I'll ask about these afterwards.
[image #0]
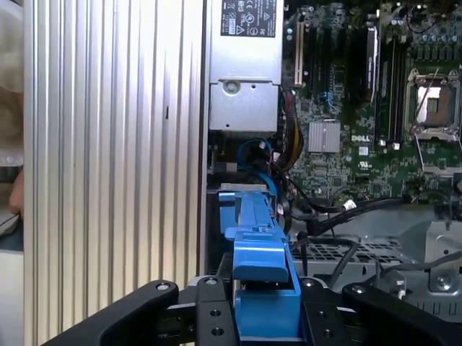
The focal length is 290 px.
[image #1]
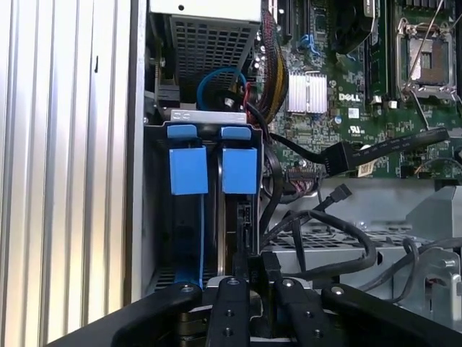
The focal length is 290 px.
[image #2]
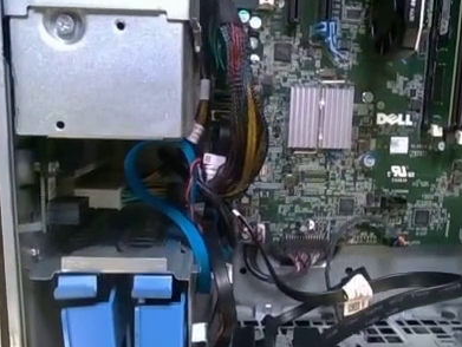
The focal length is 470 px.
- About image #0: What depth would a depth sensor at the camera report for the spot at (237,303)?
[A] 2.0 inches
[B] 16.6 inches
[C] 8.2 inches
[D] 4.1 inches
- D
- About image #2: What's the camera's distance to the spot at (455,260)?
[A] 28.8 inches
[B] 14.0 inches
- B
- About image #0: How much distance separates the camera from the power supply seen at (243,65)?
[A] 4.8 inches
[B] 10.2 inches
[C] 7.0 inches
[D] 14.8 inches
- B
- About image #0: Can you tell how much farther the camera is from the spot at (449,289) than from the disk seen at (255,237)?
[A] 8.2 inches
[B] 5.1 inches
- A
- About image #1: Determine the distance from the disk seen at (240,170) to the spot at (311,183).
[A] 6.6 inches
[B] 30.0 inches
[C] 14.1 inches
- A
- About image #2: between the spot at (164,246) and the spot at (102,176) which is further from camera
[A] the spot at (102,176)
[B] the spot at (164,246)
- A
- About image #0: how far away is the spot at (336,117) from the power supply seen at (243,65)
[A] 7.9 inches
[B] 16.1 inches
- A
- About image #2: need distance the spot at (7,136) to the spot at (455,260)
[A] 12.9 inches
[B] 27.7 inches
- A
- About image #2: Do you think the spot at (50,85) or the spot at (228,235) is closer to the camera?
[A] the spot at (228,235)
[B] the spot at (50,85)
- B
